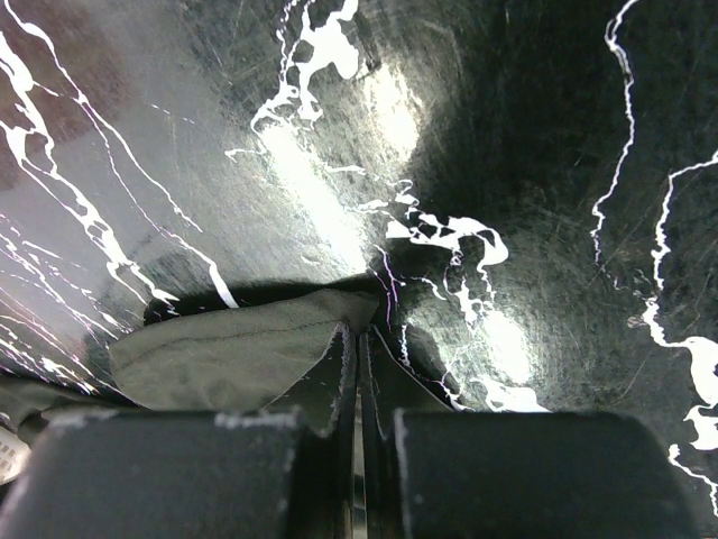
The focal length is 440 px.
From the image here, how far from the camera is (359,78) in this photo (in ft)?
0.30

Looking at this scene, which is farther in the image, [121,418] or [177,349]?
[177,349]

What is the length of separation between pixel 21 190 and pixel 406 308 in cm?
15.1

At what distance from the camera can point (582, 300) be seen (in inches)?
4.34

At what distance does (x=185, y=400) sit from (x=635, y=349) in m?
0.19

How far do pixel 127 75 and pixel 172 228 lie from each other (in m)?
0.05

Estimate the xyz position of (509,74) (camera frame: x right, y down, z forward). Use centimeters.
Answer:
(2.7, -3.7, 8.0)

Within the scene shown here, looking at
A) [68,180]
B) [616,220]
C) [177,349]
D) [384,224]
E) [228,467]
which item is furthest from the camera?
[177,349]

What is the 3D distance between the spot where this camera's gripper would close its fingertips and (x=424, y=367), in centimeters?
2.7

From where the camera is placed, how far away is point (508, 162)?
0.09 metres

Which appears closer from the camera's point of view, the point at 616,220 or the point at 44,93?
the point at 616,220

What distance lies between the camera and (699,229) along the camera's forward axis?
3.47 inches

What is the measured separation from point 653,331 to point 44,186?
200 millimetres

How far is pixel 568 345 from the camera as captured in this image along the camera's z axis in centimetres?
12.3

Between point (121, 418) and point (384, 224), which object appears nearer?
point (121, 418)

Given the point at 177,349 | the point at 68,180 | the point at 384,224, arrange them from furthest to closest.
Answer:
the point at 177,349
the point at 68,180
the point at 384,224

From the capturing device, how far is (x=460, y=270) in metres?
0.12

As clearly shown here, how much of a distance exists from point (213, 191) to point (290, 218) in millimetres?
25

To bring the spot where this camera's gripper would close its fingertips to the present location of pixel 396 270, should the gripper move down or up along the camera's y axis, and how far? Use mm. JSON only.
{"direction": "up", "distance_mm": 21}

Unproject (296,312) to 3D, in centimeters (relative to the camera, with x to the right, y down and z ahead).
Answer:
(-2.3, 1.3, 15.0)

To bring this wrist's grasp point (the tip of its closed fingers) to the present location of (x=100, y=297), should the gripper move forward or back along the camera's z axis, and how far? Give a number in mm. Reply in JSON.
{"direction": "forward", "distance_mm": 54}

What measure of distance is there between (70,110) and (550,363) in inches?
6.26

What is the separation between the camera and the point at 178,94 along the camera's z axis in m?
0.11

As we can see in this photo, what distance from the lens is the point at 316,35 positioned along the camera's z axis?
0.09 metres

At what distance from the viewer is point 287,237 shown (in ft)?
0.43

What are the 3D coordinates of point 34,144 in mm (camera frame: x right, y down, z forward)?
(-108, -43, 142)

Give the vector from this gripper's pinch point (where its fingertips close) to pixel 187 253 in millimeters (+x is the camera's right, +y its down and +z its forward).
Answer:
(-60, -27, 5)
